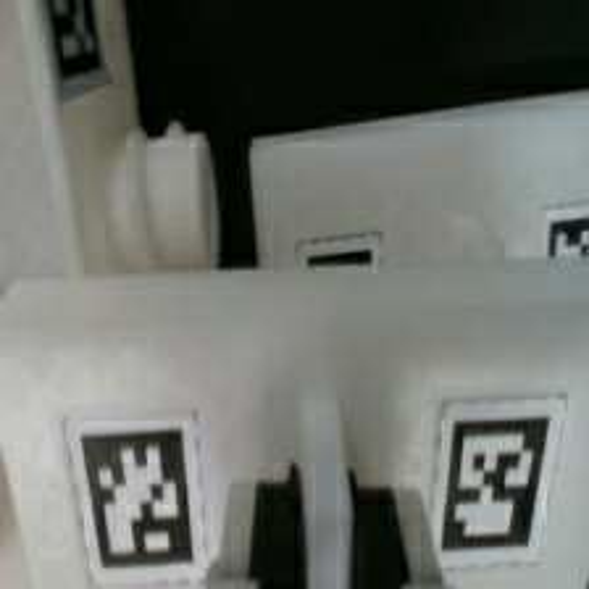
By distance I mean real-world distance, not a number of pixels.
> Tell me how far it is between pixel (506,85) and pixel (219,487). A rough figure will do.
The vector from pixel (506,85) to pixel (219,487) has a length of 111 mm.
> Which is the closer of the two, pixel (316,343) or pixel (506,85)?
Between pixel (316,343) and pixel (506,85), the lens is nearest to pixel (316,343).
> How much distance separates the camera from pixel (109,456)? A rough figure will do.
The z-distance from the camera to pixel (109,456) is 75 mm.
> Distance of pixel (219,487) from the lens? A rough figure will do.
From the lens, pixel (219,487) is about 77 mm away.
> What's the distance to pixel (22,485) from the camera position? A rough figure will do.
The camera sees pixel (22,485) at a depth of 75 mm.
> depth from camera for pixel (553,251)
A rough figure will do.
The depth of pixel (553,251) is 128 mm.
> What's the depth to pixel (130,180)? A rough figure will do.
The z-distance from the camera to pixel (130,180) is 95 mm.
